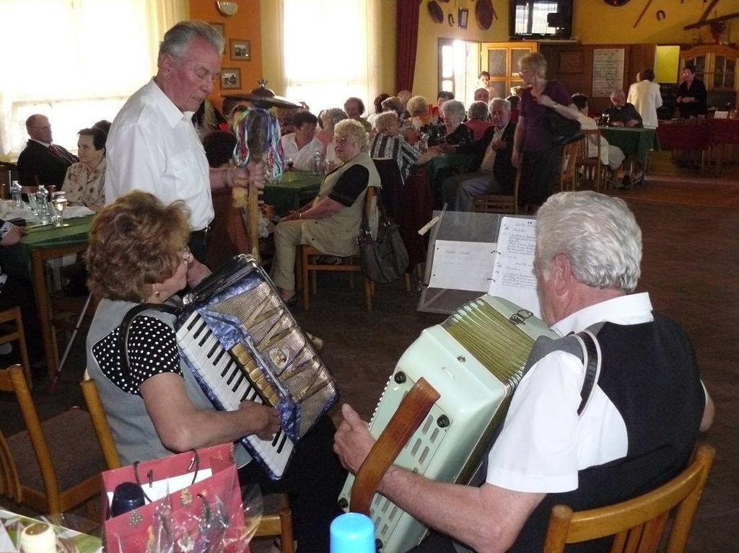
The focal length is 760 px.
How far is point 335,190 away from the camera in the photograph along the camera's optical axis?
4.54 meters

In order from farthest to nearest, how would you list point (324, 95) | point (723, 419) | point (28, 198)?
point (324, 95) > point (28, 198) > point (723, 419)

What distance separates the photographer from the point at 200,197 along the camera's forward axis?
9.17 feet

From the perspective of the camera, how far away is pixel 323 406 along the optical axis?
2.01m

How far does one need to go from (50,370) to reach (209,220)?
1446 millimetres

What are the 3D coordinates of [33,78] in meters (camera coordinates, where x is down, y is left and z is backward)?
(-1.69, 2.87, -6.54)

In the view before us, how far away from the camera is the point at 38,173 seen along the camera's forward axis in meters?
5.53

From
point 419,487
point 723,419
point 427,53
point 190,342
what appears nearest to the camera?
point 419,487

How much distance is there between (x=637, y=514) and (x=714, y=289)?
4.52m

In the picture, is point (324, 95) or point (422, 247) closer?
point (422, 247)

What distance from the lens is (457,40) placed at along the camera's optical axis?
12.9m

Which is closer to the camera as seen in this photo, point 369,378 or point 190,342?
point 190,342

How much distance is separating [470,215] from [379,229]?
6.91 ft

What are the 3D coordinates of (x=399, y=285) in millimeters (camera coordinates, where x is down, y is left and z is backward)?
(66, -212, -5414)

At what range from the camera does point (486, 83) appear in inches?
502

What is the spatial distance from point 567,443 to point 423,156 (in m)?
5.52

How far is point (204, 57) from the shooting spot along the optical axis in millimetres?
2744

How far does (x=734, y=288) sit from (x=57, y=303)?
4.28m

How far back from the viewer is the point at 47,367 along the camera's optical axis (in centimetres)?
386

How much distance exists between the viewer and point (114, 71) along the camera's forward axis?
7223 mm

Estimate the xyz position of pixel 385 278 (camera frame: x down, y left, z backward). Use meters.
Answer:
(0.01, -0.10, -4.57)

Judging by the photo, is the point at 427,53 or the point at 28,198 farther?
the point at 427,53

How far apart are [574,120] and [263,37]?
3.98 metres
